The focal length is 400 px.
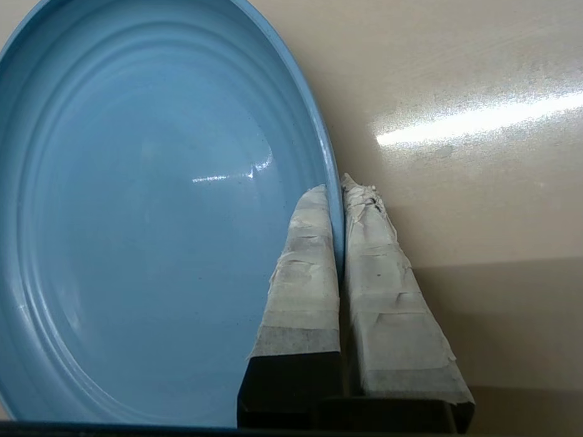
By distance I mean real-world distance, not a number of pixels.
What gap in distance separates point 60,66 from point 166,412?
16.9cm

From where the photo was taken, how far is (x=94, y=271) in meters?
0.21

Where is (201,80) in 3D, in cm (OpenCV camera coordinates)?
(-4.0, -6.1, 18.0)

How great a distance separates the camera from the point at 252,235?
176 mm

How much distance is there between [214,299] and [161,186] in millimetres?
59

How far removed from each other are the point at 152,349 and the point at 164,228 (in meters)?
0.06

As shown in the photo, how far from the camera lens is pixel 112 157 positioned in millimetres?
202

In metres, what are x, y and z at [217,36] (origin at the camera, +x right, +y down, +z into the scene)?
(-0.031, -0.076, 0.169)

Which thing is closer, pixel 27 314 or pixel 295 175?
pixel 295 175

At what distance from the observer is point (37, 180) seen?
0.21 metres

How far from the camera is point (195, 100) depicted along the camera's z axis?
0.600 feet

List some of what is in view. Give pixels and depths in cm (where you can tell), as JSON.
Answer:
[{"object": "dish", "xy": [140, 198], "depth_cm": 19.7}, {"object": "counter", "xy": [526, 178]}]

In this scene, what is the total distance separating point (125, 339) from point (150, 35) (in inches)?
5.59

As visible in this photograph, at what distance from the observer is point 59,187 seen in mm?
210

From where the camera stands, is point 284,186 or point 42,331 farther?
point 42,331

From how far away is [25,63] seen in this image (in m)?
0.19

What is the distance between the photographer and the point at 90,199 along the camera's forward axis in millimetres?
206
